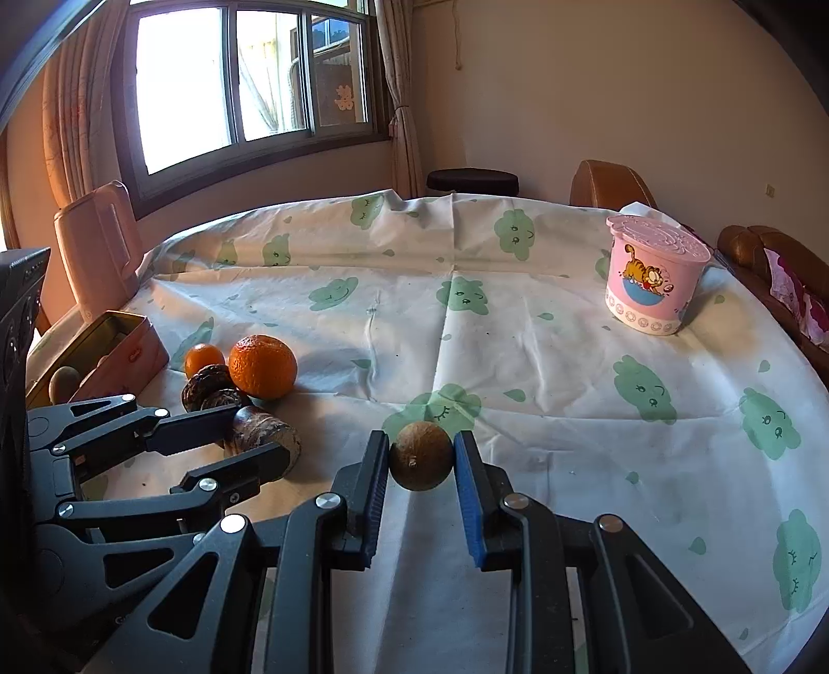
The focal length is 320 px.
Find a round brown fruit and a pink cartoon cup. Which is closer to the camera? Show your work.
Round brown fruit: at (421, 457), depth ~ 11.0 cm
Pink cartoon cup: at (657, 261), depth ~ 18.8 cm
Comparison: 11.0 < 18.8
Closer to the camera: round brown fruit
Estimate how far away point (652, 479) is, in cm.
13.1
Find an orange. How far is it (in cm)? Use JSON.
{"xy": [260, 363], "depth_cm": 17.3}
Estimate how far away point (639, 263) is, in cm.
20.4
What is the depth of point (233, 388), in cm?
17.8
